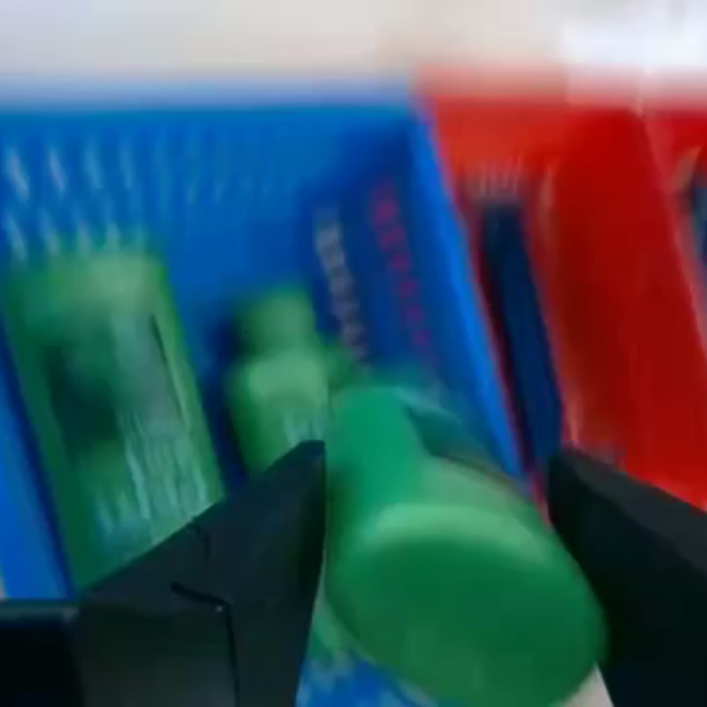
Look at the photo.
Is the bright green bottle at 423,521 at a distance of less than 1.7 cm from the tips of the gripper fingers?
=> no
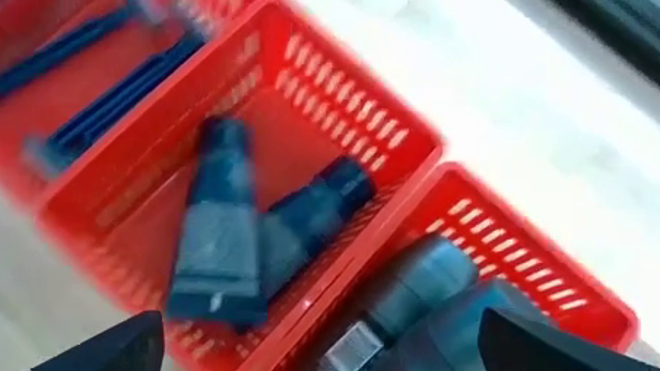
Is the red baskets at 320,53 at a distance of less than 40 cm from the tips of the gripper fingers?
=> yes
